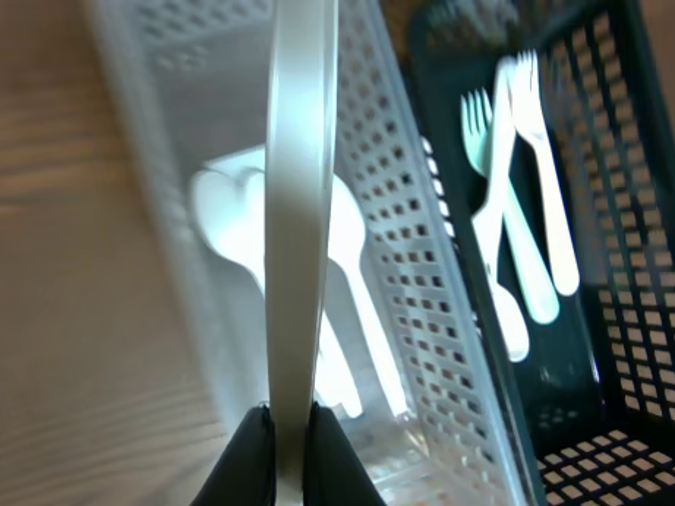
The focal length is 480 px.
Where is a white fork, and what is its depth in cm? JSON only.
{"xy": [524, 79], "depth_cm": 30.2}
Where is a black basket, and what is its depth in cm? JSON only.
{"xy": [628, 395], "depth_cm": 30.9}
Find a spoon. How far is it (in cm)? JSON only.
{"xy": [229, 225], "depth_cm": 29.8}
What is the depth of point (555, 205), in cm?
30.8
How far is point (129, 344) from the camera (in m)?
0.29
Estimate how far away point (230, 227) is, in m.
0.30
